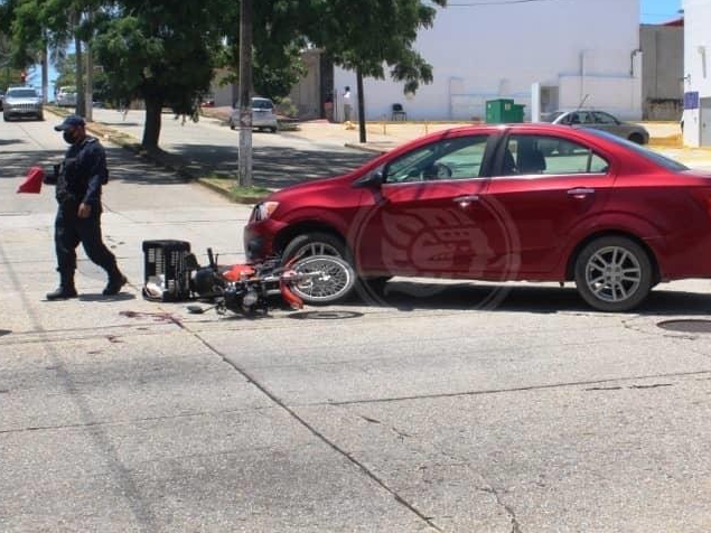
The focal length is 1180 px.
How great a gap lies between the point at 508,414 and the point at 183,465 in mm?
1993

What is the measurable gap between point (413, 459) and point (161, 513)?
1387mm

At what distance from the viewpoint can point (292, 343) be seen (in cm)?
940

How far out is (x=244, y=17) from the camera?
2397cm

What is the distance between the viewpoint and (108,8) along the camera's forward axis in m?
29.2

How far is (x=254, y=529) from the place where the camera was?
17.1 feet

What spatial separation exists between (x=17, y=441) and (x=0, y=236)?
41.6 feet

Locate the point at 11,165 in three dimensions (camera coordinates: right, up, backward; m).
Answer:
(-9.24, 2.73, -32.55)

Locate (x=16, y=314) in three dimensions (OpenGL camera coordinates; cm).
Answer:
(-310, -43, -1107)

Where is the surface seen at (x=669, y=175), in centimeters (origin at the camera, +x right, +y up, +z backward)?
(274, 80, -1019)

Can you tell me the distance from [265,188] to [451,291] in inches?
576

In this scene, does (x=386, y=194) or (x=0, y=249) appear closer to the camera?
(x=386, y=194)

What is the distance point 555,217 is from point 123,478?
5.48 meters

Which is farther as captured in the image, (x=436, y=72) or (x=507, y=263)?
(x=436, y=72)

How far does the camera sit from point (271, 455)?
628 cm

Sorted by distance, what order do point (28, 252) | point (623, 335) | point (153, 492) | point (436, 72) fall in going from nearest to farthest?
point (153, 492) < point (623, 335) < point (28, 252) < point (436, 72)

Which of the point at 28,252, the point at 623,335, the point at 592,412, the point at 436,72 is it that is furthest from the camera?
the point at 436,72

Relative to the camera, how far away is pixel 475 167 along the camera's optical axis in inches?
418

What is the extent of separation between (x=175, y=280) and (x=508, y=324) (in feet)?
11.0

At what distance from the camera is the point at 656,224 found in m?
10.1

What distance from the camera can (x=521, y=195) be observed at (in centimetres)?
1040

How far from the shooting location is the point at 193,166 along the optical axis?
31.4 meters

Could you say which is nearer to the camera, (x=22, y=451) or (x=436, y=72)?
(x=22, y=451)
